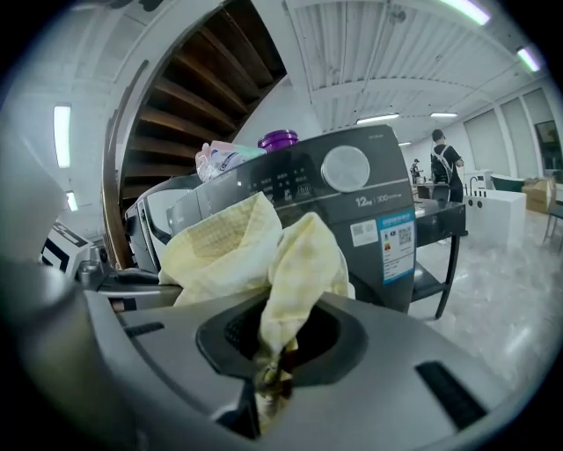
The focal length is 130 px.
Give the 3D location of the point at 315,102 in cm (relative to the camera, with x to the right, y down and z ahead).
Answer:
(53.7, -227.6, 194.2)

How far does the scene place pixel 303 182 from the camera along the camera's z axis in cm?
18.7

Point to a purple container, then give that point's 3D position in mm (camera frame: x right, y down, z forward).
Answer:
(278,139), at (-29, -296, 418)

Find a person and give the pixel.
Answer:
(443,162)

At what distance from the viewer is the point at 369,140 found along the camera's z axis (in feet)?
0.517

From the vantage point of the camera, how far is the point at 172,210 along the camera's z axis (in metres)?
0.304

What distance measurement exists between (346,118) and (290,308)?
4.142 meters

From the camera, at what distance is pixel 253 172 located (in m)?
0.205

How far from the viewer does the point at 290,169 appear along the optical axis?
189mm

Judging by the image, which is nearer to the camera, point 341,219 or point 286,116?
point 341,219

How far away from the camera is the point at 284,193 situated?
0.195 m

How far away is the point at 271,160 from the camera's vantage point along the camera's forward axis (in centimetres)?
19.4

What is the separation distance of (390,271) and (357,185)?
0.145m

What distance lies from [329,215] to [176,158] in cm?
177.6

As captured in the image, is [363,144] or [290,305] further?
[363,144]

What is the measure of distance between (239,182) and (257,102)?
1.955m

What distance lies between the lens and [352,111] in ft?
7.923

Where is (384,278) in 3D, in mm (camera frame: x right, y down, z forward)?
(156, 87, 175)

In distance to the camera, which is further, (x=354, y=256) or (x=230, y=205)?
(x=230, y=205)
